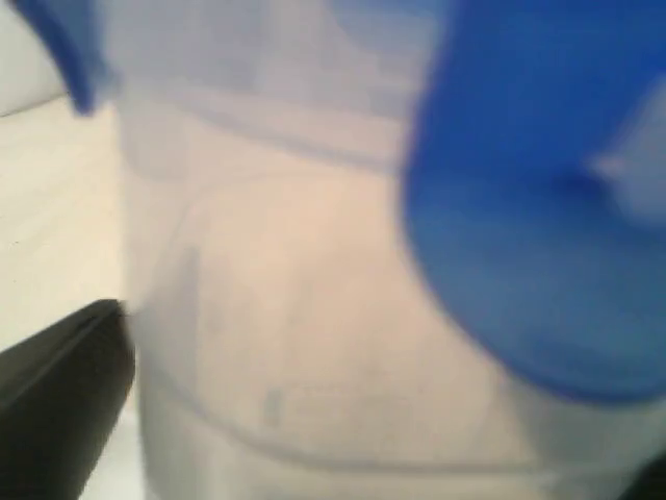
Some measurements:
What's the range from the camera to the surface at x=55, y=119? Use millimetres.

502 millimetres

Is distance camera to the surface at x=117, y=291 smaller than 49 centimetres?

yep

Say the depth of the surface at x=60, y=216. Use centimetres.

33.9 centimetres

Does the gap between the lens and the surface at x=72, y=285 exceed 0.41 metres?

nope

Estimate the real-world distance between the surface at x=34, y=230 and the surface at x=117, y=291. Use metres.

0.088 metres

